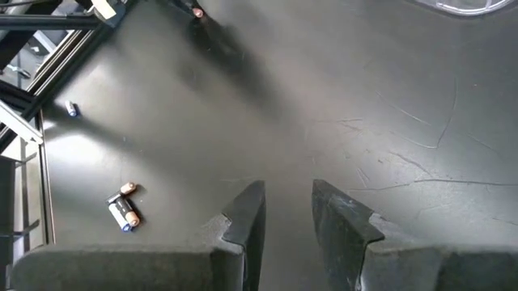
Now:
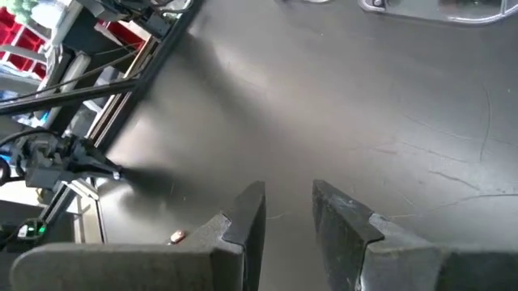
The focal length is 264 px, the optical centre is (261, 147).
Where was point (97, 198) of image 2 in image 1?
[41, 142]
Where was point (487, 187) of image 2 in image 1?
[439, 172]
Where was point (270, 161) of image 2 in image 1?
[236, 124]
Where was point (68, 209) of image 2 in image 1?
[7, 152]
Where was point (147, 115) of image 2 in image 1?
[108, 61]
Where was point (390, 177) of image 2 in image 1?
[352, 153]
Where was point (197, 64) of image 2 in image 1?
[173, 12]
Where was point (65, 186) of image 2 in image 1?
[3, 125]
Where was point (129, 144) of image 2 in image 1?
[85, 89]
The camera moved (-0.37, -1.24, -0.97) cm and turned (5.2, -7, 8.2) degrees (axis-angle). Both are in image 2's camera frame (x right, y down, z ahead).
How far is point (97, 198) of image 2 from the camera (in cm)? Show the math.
Match in image 1: (41, 142)
Lens distortion: small
Without the rotation = (41, 142) rotated by (-5.2, 7, -8.2) degrees = (92, 192)
Parallax in y = 192 − 198 = -6 px, too small to triangulate
Depth ≈ 52.3 cm
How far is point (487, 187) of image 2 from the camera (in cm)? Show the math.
Match in image 1: (439, 172)
Lens distortion: small
Without the rotation = (439, 172) rotated by (-5.2, 7, -8.2) degrees = (496, 169)
Parallax in y = 169 − 187 = -18 px
Pixels from centre = 169 − 147 = 22 px
Depth = (focal length × move down − pixels from centre × move ahead) ÷ parallax = (264 × (-1.24) − 22 × (-0.97)) ÷ (-18) = (-327.36 − (-21.34)) ÷ (-18) = -306.02 ÷ (-18) = 17.0 cm
